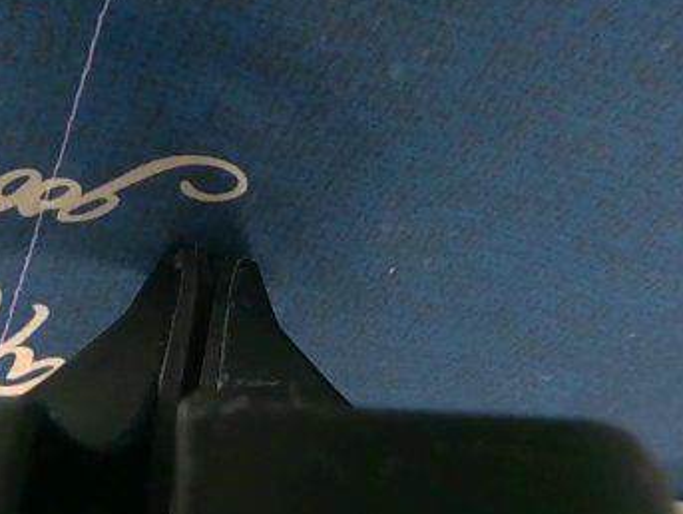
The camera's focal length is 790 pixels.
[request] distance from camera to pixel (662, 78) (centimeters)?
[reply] Around 13.1 cm
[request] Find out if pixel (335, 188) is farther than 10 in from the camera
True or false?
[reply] False
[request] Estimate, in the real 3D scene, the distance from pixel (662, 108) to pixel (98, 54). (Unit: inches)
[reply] Around 3.7 in
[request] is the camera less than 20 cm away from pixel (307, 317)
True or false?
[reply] True
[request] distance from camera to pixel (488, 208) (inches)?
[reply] Around 5.8 in
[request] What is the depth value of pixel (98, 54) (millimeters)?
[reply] Around 103 mm
